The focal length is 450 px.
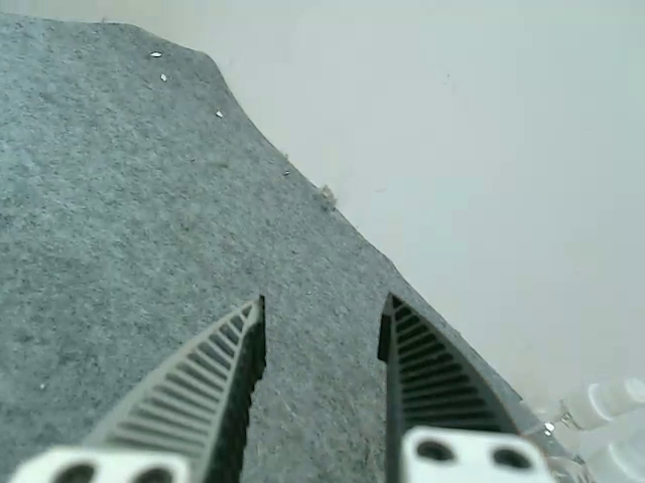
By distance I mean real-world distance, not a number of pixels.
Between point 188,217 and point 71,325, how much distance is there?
0.123 meters

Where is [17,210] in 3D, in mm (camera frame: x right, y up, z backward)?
(-165, 21, -250)

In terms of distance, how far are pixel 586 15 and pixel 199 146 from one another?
348 millimetres

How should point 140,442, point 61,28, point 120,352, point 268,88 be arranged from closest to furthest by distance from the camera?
point 140,442
point 120,352
point 61,28
point 268,88

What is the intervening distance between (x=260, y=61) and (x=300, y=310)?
0.349 m

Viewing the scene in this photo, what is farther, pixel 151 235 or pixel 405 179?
pixel 405 179

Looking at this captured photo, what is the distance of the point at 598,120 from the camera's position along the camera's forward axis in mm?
394

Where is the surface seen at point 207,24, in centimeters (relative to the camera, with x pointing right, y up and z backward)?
(-13.4, 26.7, -54.7)

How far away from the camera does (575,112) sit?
0.401 m

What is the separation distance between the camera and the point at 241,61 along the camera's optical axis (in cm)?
54.9

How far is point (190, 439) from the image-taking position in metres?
0.083

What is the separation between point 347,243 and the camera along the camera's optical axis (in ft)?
1.423

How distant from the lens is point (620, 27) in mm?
373

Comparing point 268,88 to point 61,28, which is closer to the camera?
point 61,28

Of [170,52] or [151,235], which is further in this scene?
[170,52]

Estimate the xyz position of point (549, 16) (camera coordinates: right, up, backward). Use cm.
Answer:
(20.0, 20.2, -39.8)

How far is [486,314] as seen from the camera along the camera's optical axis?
48.4cm

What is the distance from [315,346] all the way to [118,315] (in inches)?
5.08

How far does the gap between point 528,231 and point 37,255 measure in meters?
0.404

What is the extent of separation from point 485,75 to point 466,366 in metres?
0.403

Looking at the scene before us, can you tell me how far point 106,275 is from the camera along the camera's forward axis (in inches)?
10.07

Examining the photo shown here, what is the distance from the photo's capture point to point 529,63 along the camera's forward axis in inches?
16.24

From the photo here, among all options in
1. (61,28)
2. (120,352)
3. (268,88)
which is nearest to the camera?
(120,352)
